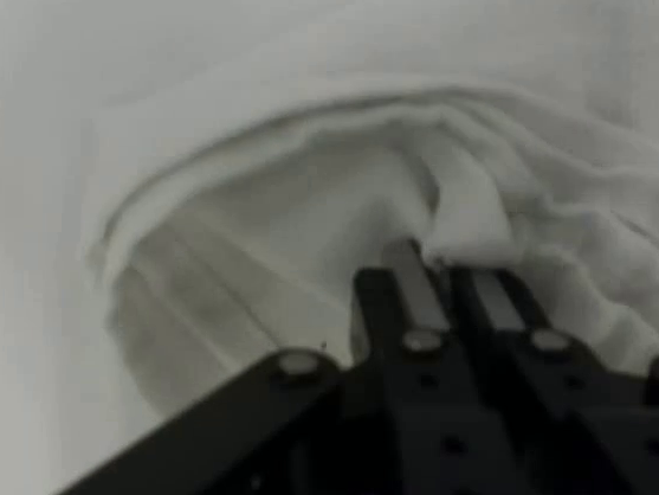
Question: Report the depth value at the point at x=252, y=236. No need to be exact.
Answer: about 19 cm

Question: Please report the distance between the lens and the point at x=428, y=129. No need to be exact.
Answer: about 18 cm

Question: Where along the depth axis is the point at x=634, y=38, counting from the camera? No need to be exact.
Answer: about 17 cm

Question: Estimate how far from the lens the point at x=452, y=341 is. No need to be exact.
Answer: about 13 cm

Question: Depth to the point at x=589, y=11, please. No need to be exact.
Answer: about 17 cm

Question: From where this photo was taken, how far away is the point at x=417, y=274? No need to be exact.
Answer: about 16 cm

Question: The point at x=536, y=481 is how far from the camera? No need to be exact.
Answer: about 12 cm

